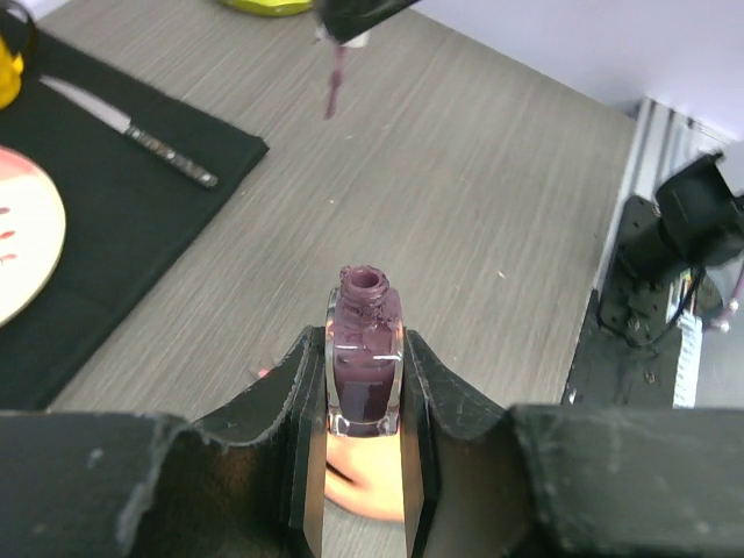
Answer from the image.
<question>Should a rope on the pink-and-cream plate at (31, 209) be pulled leftwards to centre it in the frame?</question>
<answer>no</answer>
<question>If the camera panned right, would the pink-and-cream plate at (31, 209)'s distance from the centre of the view grow?</question>
<answer>yes</answer>
